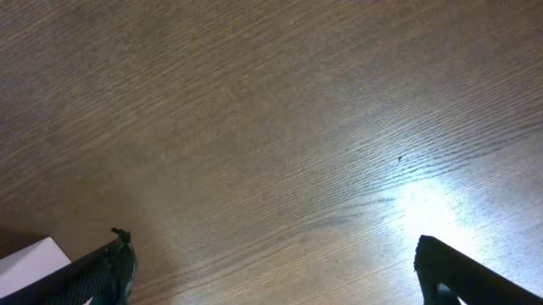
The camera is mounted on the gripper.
Prompt: depth from camera for pixel [320, 84]
I need it in centimetres. Round it. Don't use digits.
Response: twenty-three centimetres

Prompt: Checking: how far is pixel [138, 91] from my camera right now (centimetres)? Round it. Don't use digits.
Response: twenty-three centimetres

Prompt: What's the depth to pixel [245, 74] (centimetres)? Round it. Don't use digits.
Response: twenty-three centimetres

Prompt: Is pixel [145, 102] in front of pixel [335, 224], as seen from the camera? (Y/N)
Response: Y

Prompt: Does the camera see pixel [149, 172] at a greater distance than pixel [482, 284]? (Y/N)
Response: Y

